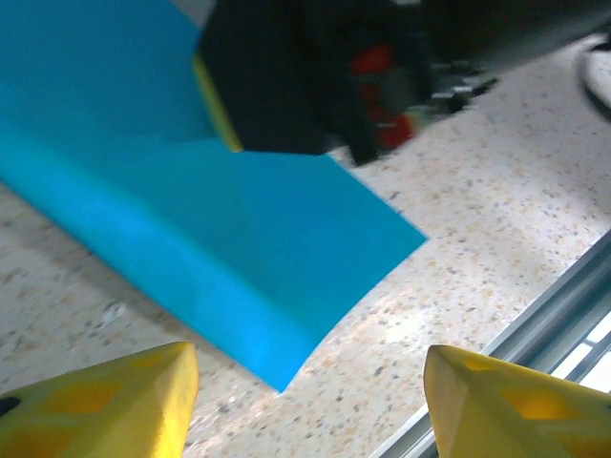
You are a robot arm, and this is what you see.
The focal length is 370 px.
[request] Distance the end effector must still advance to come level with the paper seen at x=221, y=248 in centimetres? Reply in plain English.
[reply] Looking down the gripper's axis, the fingertips are behind the paper seen at x=221, y=248 by 6.7 centimeters.
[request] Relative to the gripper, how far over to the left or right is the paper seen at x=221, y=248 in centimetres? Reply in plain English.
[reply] With respect to the gripper tips, the lateral displacement of the paper seen at x=221, y=248 is 3.8 centimeters left.
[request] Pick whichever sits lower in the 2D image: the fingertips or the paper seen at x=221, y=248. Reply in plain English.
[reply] The fingertips are lower in the 2D image.
